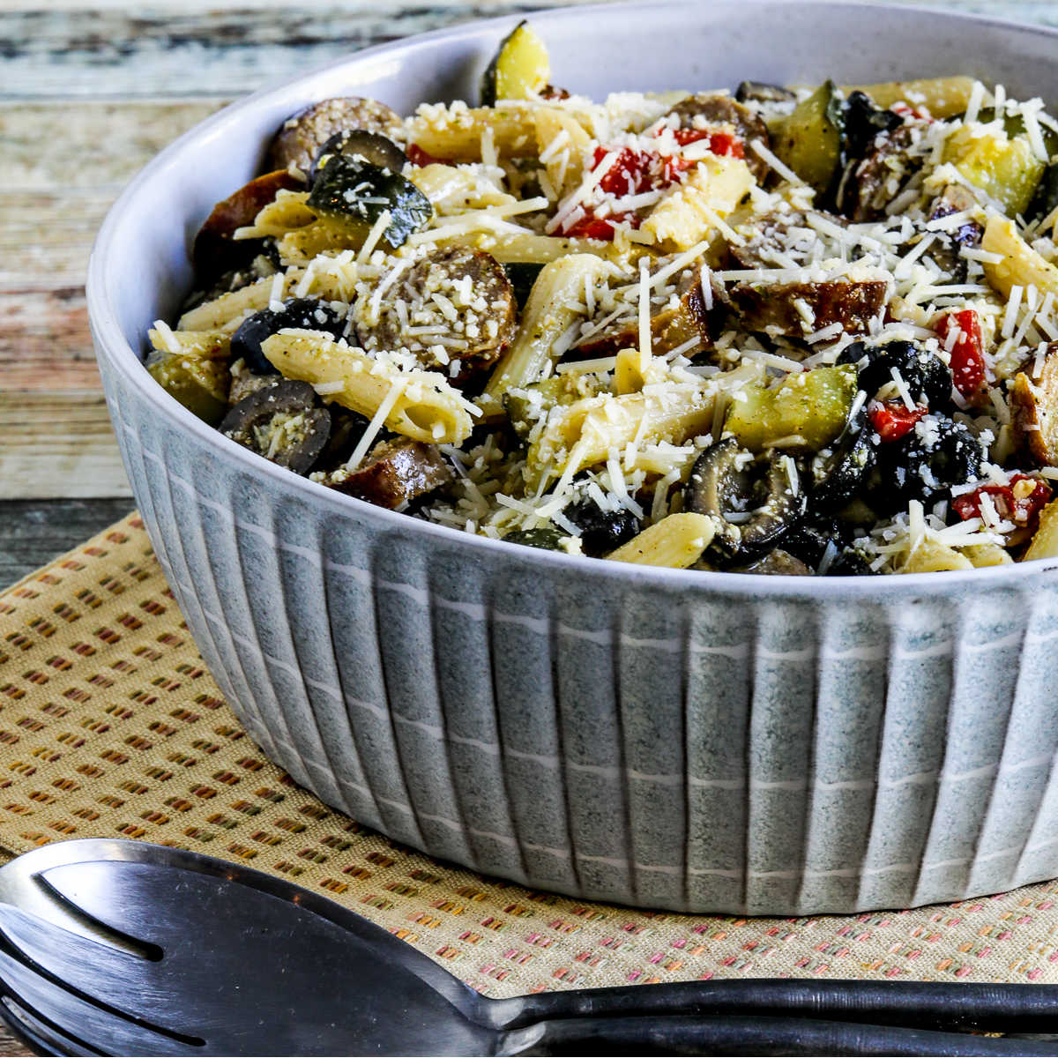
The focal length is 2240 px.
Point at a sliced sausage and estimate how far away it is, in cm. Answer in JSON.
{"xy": [814, 305], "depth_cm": 42.7}
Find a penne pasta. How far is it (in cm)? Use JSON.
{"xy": [374, 385], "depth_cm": 42.3}
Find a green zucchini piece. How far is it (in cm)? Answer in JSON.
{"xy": [794, 411], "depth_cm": 41.2}
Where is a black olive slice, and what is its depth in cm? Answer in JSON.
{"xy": [745, 495], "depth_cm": 40.9}
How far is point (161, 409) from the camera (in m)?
0.41
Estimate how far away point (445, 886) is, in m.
0.44
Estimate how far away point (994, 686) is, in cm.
37.7
